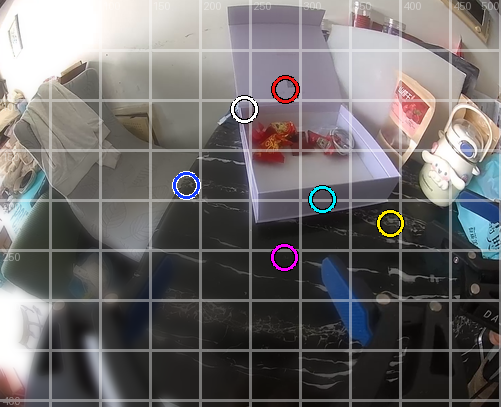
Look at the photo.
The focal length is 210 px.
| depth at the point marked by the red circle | 36.5cm |
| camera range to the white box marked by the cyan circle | 25.9cm |
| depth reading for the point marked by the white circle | 36.9cm |
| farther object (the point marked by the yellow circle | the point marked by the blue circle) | The point marked by the blue circle |
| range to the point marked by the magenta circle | 24.9cm |
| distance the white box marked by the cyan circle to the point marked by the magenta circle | 9.0cm |
